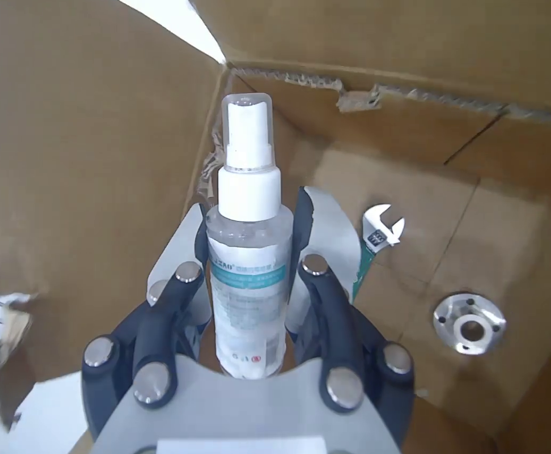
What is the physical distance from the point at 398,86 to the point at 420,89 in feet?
0.035

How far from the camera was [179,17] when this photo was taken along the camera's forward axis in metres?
0.354

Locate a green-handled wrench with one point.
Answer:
[374, 237]

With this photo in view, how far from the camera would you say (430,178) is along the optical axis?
0.250 m

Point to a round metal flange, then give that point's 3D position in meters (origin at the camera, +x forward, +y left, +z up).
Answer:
[467, 324], at (0.236, -0.170, -0.087)

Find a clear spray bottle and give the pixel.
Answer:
[248, 268]

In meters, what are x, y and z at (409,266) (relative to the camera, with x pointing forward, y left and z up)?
(0.265, -0.131, -0.040)

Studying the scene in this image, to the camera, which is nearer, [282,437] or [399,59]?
[282,437]

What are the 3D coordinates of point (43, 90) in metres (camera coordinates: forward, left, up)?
(0.091, 0.097, 0.057)

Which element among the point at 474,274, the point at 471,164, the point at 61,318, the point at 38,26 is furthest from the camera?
the point at 474,274

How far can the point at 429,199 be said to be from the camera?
0.253 metres

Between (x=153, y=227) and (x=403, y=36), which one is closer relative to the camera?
(x=403, y=36)

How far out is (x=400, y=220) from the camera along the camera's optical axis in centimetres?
25.9

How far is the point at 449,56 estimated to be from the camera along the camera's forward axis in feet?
0.327

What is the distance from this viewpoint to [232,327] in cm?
12.1

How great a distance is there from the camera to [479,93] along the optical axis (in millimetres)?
112

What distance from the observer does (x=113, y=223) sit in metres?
0.136

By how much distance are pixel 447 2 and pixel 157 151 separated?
144mm

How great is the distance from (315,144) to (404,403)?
0.868 feet

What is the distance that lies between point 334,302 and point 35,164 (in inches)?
5.32
